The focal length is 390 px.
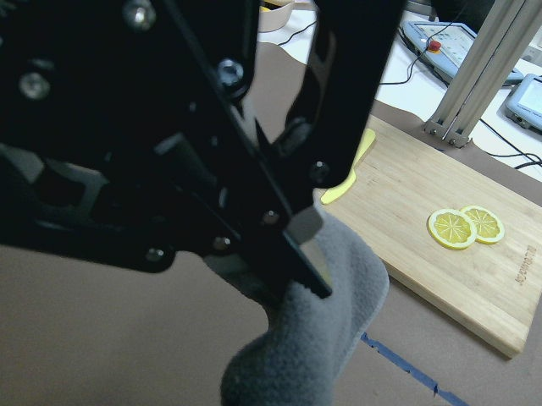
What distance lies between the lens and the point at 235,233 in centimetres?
12.7

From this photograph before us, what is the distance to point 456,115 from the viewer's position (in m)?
0.599

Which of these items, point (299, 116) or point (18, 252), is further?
point (18, 252)

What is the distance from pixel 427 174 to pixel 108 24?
0.536 metres

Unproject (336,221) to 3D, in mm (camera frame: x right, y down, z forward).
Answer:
(32, 10, 196)

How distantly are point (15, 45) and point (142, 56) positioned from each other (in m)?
0.026

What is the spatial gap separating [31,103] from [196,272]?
34.8 cm

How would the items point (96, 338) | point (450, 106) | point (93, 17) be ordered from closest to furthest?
point (93, 17) → point (96, 338) → point (450, 106)

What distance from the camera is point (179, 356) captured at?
14.30 inches

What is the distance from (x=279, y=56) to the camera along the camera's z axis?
74.2 cm

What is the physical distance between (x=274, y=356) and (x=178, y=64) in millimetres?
105

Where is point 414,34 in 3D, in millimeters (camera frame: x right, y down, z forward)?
(390, -459, 1071)

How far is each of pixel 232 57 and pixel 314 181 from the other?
0.043 meters

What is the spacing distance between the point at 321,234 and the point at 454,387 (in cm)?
29.6

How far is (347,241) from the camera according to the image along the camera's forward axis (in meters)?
0.193

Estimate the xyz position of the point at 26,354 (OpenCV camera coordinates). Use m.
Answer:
(-0.219, 0.137, 0.347)

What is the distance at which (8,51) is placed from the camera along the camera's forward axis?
0.083 m

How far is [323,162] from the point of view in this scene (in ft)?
0.375

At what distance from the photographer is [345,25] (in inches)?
3.53

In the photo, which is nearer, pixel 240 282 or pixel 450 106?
pixel 240 282

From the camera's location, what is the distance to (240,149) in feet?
0.348

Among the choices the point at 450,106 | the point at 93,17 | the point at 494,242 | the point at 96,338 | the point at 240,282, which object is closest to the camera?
the point at 93,17

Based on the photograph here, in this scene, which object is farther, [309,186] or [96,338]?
[96,338]
